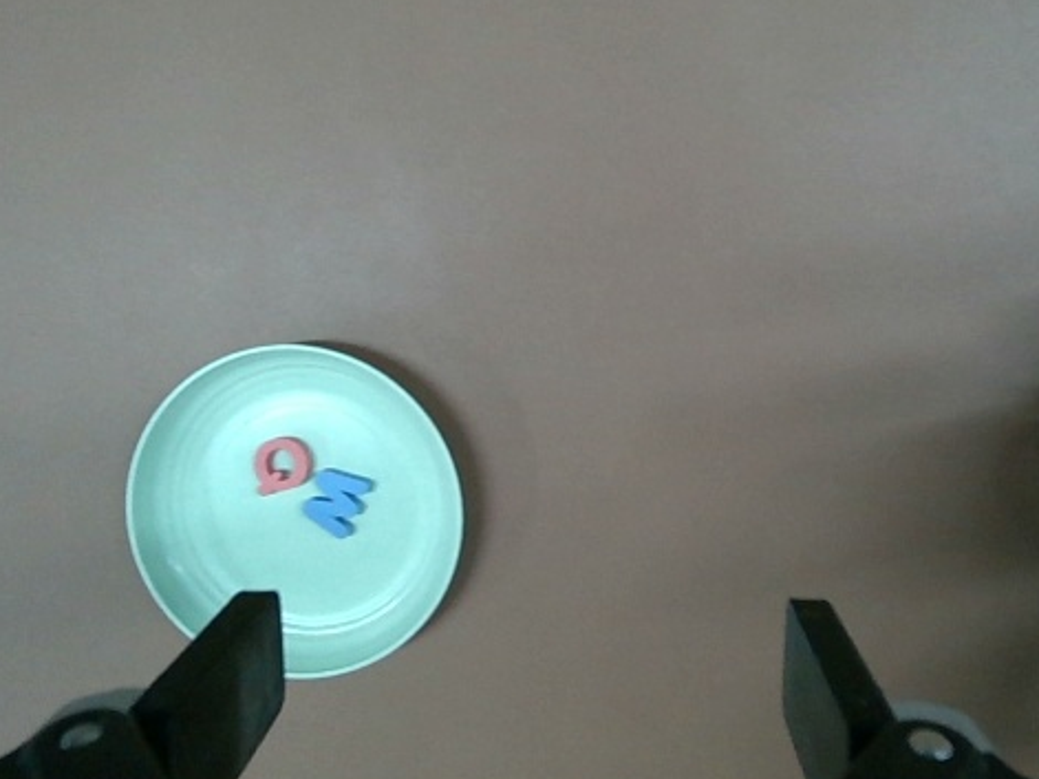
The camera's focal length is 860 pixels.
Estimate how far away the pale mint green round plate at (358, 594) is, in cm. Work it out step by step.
Real span ≈ 19.9 cm
Edges: (139, 441), (453, 571)
Apparent span = √((453 - 139)² + (571 - 441)²) = 340 px
Depth = focal length · real span / apparent span = 860 · 19.9 / 340 = 50.3 cm
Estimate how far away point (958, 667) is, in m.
0.52
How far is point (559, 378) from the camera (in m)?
0.51
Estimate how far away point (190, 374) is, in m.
0.52
